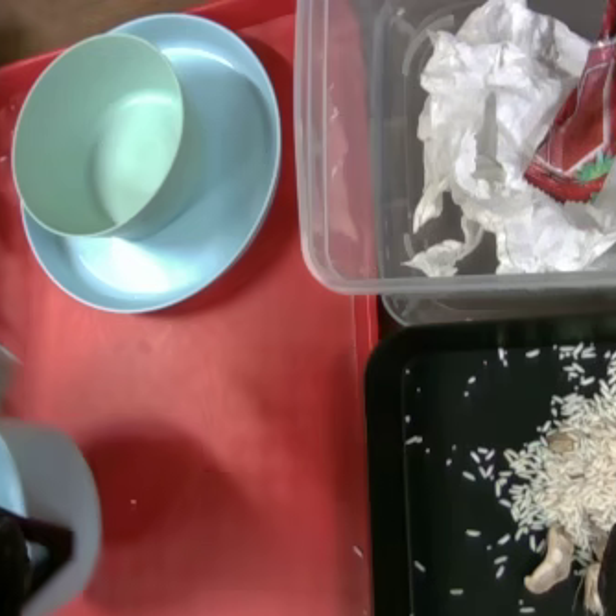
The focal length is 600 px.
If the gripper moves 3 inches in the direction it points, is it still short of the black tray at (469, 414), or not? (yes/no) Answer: yes
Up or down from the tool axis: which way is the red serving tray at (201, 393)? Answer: The gripper should go down.
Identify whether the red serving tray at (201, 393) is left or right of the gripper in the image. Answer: left
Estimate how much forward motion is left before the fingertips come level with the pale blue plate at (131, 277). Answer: Approx. 27.9 centimeters.
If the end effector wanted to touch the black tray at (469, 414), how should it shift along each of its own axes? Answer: It's 7.7 centimeters right, 9.1 centimeters down and 18.4 centimeters forward.
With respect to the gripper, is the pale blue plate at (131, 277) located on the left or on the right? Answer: My answer: left.
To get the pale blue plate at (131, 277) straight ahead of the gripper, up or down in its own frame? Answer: Move the gripper down.
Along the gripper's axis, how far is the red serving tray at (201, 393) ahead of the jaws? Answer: Around 23.2 centimeters to go.
